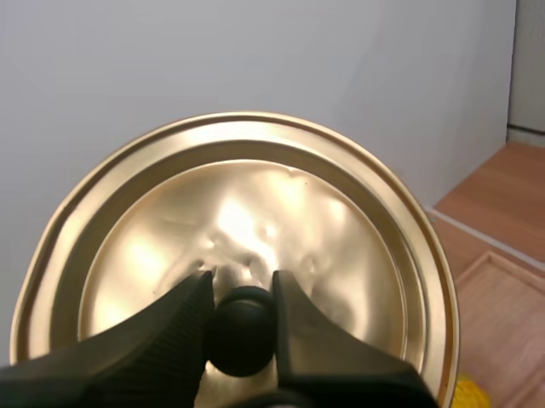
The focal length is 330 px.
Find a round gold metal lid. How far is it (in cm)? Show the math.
Position in the image: (243, 195)
Endpoints: (46, 228), (447, 268)
Span in the image = sqrt((447 - 46)^2 + (268 - 228)^2) = 403 px
Real span: about 16.3 cm
Distance from the camera = focal length * real span / span in the image = 330 * 16.3 / 403 = 13.3 cm
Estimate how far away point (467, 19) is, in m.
0.556
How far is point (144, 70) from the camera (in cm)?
34.5
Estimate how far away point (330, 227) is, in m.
0.145
